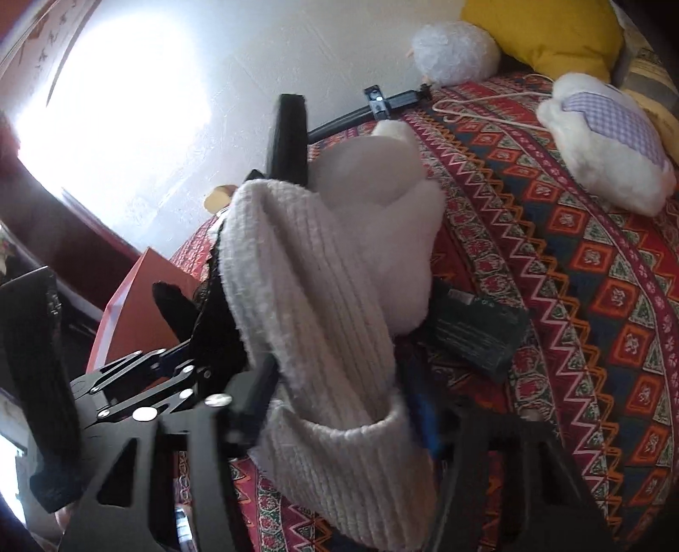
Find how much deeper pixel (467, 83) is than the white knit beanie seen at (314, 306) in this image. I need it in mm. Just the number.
245
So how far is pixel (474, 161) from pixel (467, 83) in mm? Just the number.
295
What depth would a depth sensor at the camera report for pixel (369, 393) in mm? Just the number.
92
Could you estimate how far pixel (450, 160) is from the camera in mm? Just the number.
253
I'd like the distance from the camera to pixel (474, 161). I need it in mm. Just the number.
234
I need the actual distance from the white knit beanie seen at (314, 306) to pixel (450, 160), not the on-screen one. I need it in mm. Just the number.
254
